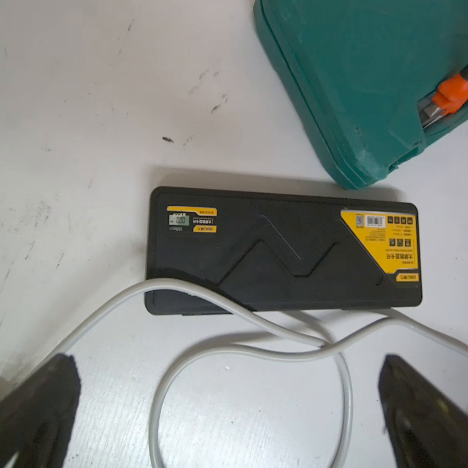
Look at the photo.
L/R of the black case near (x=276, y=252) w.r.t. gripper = right
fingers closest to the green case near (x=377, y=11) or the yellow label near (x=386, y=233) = yellow label
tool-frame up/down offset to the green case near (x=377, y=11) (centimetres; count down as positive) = -10.1
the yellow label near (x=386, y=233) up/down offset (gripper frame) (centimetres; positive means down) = 6.3
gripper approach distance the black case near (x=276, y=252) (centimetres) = 13.8
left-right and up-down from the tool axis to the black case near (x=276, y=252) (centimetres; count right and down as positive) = 3.8, 6.0
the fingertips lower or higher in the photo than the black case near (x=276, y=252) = lower
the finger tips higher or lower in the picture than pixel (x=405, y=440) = higher
